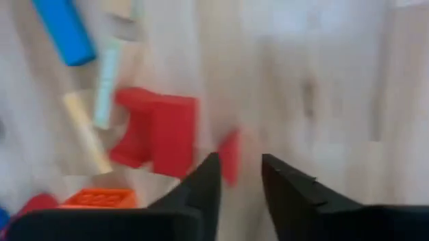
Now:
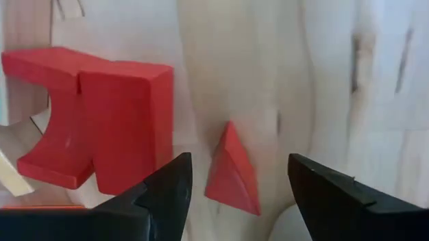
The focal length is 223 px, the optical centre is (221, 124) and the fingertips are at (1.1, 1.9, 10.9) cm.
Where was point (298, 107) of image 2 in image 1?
[274, 124]
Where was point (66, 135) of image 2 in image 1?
[137, 137]
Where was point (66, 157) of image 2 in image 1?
[136, 150]
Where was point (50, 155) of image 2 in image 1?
[126, 147]
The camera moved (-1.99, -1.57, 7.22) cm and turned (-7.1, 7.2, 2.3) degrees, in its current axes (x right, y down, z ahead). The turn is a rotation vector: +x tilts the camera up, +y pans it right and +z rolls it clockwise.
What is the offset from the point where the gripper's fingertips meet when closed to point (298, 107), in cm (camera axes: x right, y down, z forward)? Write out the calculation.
Match in image 1: (274, 124)
Lens distortion: small
With the camera's turn undone = (274, 124) rotated by (7.1, -7.2, -2.3) degrees = (245, 95)
Disparity in x = 245 - 298 = -53 px
Pixels from centre = 245 - 221 = 24 px
Depth = (focal length · move right - pixels from centre · move ahead) / disparity = (223 · (-1.99) - 24 · 7.22) / (-53) = (-443.77 - 173.28) / (-53) = -617.05 / (-53) = 11.6 cm
Right of the camera = (x - centre x) · depth / focal length = (298 - 221) · 11.6 / 223 = 4.0 cm
Down from the camera = (y - centre y) · depth / focal length = (107 - 124) · 11.6 / 223 = -0.9 cm
From the fingertips = (right, down, depth) - fingertips = (4.0, -0.9, 11.6) - (1.1, 1.9, 10.9) = (2.9, -2.8, 0.7) cm
If I closed now, would that point be between the fingertips? no
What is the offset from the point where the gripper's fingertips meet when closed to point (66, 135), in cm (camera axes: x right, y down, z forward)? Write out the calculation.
Match in image 1: (137, 137)
Lens distortion: small
With the camera's turn undone = (137, 137) rotated by (7.1, -7.2, -2.3) degrees = (103, 113)
Disparity in x = 103 - 66 = 37 px
Pixels from centre = 103 - 221 = -118 px
Depth = (focal length · move right - pixels from centre · move ahead) / disparity = (223 · (-1.99) - (-118) · 7.22) / 37 = (-443.77 - (-851.96)) / 37 = 408.19 / 37 = 11.0 cm
Right of the camera ≈ -7.8 cm
Down from the camera ≈ 0.5 cm
From the fingertips = (right, down, depth) - fingertips = (-7.8, 0.5, 11.0) - (1.1, 1.9, 10.9) = (-8.9, -1.4, 0.1) cm
If I closed now, would that point be between the fingertips? no
